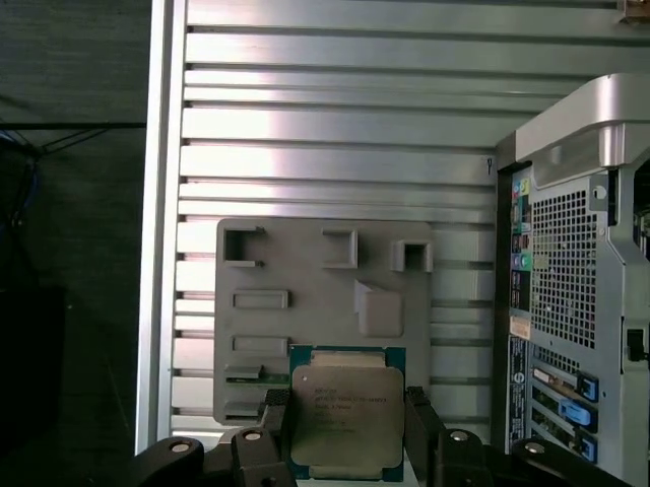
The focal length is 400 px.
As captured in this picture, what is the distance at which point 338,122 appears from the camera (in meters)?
0.419

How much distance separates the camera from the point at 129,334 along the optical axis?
4.125 feet

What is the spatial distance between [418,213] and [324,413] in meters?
0.299

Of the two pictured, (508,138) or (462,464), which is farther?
(508,138)

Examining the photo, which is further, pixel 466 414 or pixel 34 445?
pixel 34 445

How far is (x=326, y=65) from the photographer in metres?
0.420

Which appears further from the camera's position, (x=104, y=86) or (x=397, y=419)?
(x=104, y=86)

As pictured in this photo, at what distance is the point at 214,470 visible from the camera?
0.102 metres

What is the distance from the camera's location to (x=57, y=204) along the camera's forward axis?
1.277 meters

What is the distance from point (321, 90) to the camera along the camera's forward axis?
0.420 metres

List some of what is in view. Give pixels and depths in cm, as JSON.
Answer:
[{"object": "cpu", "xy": [348, 424], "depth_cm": 15.1}, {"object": "grey fixture plate", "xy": [305, 305], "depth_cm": 40.8}, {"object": "computer case", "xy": [579, 283], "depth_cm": 28.9}]

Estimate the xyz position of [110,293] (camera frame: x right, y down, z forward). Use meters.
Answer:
(-0.671, 0.145, 1.262)

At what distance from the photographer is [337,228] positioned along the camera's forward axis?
1.222ft

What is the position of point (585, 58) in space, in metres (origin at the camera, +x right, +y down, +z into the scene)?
(0.276, -0.199, 0.419)

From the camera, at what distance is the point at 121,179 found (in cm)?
127.9

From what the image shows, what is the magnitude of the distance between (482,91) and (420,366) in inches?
11.50

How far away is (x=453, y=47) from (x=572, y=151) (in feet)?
0.630

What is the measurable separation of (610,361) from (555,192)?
0.137m
